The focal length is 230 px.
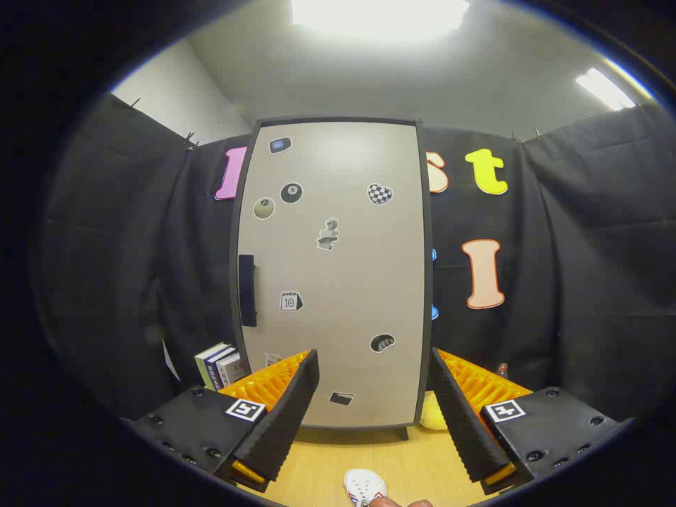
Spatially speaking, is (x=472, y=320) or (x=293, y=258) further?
(x=472, y=320)

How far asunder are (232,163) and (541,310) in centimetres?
149.4

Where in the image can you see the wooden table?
(325, 458)

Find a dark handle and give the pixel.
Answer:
[246, 290]

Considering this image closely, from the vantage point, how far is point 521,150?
0.70m

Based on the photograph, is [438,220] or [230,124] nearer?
[438,220]

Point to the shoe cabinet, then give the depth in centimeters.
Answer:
(335, 274), 36.1 centimeters

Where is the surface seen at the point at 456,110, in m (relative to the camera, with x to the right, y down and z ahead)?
(0.984, -1.536, 1.504)

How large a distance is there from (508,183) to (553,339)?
0.77m

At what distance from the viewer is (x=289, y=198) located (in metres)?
0.37

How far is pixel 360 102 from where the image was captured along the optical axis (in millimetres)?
1738

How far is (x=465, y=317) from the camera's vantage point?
70.3cm

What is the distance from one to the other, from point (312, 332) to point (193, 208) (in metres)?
0.94

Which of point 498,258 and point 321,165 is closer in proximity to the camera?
point 321,165

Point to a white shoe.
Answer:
(366, 486)

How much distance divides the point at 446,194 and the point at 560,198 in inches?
20.33

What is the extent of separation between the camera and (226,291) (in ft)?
2.82

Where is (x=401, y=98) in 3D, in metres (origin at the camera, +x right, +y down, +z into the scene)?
(0.480, -1.635, 1.597)

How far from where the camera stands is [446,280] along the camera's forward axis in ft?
2.37

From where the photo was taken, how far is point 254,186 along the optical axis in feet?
1.24

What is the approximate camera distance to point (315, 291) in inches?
14.18
